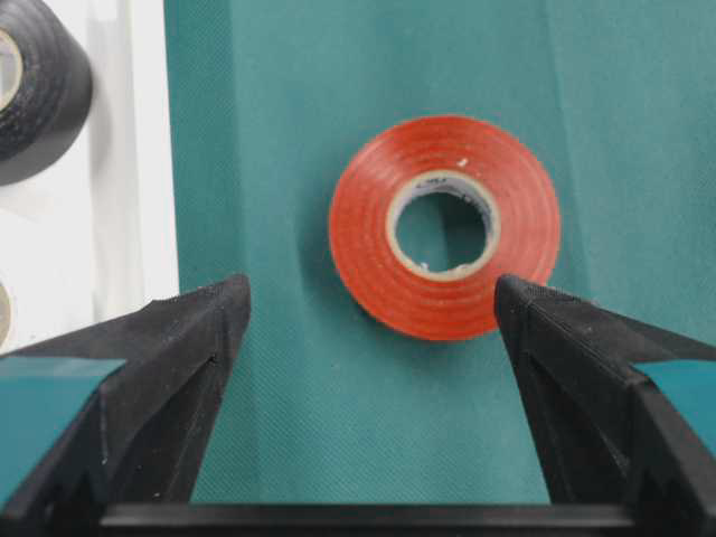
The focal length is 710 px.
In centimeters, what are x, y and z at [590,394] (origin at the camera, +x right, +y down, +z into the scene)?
(3.5, 1.9, 10.4)

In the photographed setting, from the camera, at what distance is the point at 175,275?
0.208 meters

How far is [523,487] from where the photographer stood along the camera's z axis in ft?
0.751

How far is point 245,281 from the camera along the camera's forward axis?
16.3 centimetres

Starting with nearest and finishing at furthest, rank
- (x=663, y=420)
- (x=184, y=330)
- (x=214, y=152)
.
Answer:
(x=663, y=420)
(x=184, y=330)
(x=214, y=152)

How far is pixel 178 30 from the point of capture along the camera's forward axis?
0.264m

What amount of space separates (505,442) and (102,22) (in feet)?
0.682

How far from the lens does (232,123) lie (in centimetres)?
25.6

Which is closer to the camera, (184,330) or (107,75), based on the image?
(184,330)

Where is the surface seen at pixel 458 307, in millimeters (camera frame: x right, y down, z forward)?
(35, 14, 223)

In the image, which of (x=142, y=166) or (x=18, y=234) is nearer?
(x=142, y=166)

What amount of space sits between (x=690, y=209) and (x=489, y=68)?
0.278ft

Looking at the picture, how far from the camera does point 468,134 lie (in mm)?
231

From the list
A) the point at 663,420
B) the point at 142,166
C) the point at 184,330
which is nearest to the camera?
the point at 663,420

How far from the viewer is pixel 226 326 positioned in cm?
15.0

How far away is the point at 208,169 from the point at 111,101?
0.146 ft

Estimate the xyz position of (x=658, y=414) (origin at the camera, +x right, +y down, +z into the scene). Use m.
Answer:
(0.038, 0.018, 0.086)

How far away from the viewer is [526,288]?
143 mm

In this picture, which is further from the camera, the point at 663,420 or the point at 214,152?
the point at 214,152

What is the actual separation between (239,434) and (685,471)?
177mm

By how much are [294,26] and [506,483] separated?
0.177 meters

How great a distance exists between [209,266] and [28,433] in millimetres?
157

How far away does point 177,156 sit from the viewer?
0.255 meters
